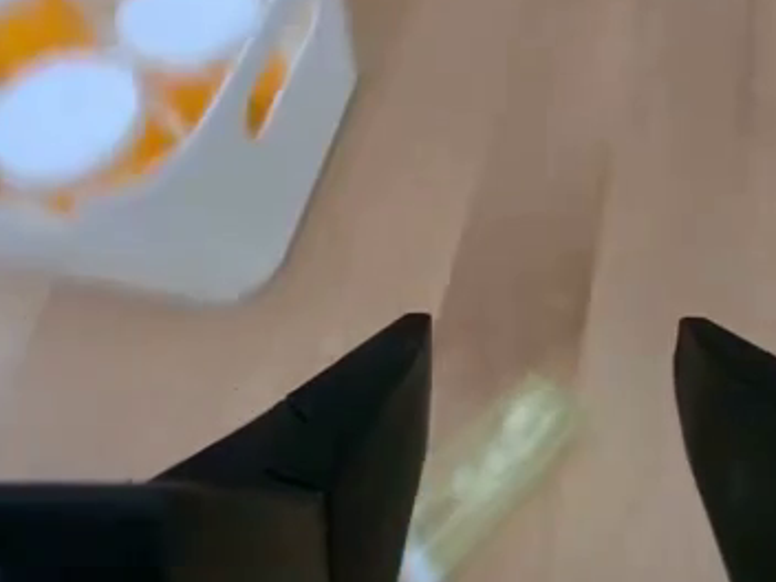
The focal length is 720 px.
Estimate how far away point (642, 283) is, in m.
0.23
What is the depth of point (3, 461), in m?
0.22
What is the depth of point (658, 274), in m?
0.24
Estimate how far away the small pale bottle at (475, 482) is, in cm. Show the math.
Real size ~ 2.7 cm
Opposite edges: (440, 450), (509, 512)
Size in the image = sqrt((509 - 440)**2 + (512 - 450)**2) = 93 px
Depth = focal length * real size / size in the image = 720 * 2.7 / 93 = 20.9 cm
